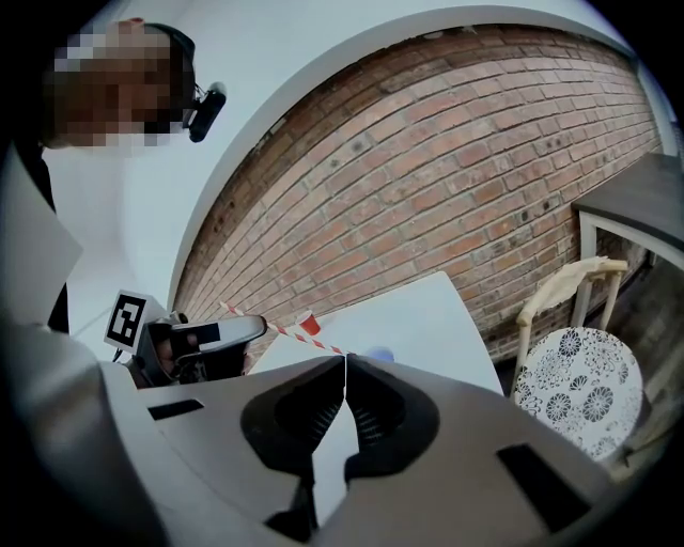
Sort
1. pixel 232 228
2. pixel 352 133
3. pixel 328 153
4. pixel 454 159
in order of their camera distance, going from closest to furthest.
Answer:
pixel 454 159 → pixel 352 133 → pixel 328 153 → pixel 232 228

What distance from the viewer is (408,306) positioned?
440mm

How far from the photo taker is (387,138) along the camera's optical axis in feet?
1.246

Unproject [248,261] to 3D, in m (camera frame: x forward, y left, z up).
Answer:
(0.711, 0.472, 0.068)

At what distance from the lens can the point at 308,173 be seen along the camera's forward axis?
0.480 m

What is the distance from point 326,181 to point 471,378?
0.606 meters

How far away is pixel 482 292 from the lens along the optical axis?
0.493 metres

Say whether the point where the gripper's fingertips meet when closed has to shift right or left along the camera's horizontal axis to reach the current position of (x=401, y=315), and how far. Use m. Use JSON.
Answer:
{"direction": "right", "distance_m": 0.160}

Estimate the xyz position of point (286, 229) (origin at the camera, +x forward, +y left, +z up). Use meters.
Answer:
(0.588, 0.227, 0.178)

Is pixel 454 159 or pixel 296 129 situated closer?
pixel 454 159

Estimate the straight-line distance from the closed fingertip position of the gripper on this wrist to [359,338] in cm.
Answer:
36.6

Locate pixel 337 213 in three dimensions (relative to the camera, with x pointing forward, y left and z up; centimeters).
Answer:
(51.5, 2.9, 20.7)

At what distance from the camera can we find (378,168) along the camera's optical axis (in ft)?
1.394

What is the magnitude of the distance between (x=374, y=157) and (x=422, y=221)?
24.3cm

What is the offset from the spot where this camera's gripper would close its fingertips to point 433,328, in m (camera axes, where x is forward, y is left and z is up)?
(0.216, -0.201, -0.065)

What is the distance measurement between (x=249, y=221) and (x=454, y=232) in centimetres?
78.5

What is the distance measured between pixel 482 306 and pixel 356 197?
62.3cm

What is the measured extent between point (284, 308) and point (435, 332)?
686 mm

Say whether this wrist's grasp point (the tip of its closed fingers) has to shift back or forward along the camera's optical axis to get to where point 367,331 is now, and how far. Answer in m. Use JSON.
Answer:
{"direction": "forward", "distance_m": 0.346}

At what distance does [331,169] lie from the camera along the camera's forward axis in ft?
1.502

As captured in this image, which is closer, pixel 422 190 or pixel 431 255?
pixel 422 190

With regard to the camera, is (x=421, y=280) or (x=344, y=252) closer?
(x=421, y=280)

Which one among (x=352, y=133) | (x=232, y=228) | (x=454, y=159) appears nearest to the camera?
(x=454, y=159)

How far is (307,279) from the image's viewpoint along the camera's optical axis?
0.663 meters

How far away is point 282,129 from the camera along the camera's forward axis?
42.6 cm

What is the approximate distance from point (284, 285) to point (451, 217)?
705 millimetres

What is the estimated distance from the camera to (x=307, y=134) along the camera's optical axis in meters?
0.420
